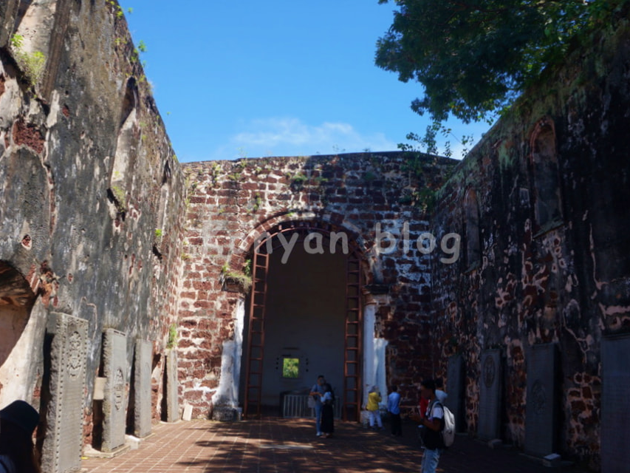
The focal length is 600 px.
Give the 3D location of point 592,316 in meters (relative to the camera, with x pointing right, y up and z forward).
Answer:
(3.55, -1.03, 7.54)

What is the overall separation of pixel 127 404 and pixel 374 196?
7844 millimetres

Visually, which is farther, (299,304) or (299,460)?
(299,304)

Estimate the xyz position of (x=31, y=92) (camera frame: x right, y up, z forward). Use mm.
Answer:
(-2638, 1337, 5634)

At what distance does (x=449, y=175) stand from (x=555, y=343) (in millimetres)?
6485

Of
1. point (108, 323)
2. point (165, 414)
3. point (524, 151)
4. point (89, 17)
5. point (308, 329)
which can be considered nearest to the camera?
point (89, 17)

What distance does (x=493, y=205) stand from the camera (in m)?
10.9

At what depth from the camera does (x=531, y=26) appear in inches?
346

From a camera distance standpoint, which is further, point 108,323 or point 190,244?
point 190,244

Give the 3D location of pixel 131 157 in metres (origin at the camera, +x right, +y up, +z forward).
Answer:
(-2.76, 1.18, 9.06)

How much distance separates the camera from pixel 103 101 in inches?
302

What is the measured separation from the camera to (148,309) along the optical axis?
418 inches

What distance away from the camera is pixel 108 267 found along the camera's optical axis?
821 cm

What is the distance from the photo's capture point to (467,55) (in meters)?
9.18

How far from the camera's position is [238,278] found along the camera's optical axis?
45.5 feet

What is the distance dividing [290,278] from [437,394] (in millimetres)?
13989

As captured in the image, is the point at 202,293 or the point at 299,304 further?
the point at 299,304

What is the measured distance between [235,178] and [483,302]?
22.2 ft

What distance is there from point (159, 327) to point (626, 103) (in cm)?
887

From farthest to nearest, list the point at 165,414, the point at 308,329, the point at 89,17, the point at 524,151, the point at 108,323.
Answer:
the point at 308,329 > the point at 165,414 > the point at 524,151 > the point at 108,323 > the point at 89,17

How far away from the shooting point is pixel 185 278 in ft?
45.4

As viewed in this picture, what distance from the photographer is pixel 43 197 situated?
6007 millimetres

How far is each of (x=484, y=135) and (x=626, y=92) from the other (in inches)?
176
